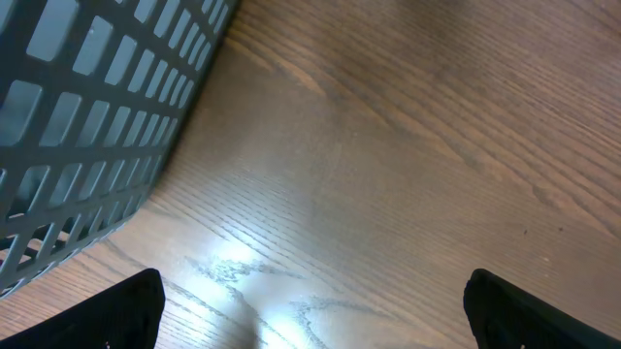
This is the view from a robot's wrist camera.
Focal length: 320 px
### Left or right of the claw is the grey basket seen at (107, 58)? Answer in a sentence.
Relative to my fingers, the grey basket seen at (107, 58) is on my left.

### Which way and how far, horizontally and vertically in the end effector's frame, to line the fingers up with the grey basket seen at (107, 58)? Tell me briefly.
Go 9.8 centimetres left and 5.6 centimetres up.

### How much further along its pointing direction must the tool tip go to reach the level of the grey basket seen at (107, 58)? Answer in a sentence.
Ignoring sideways offset, the grey basket seen at (107, 58) is ahead of the fingertips along the gripper's axis by 8.9 centimetres.

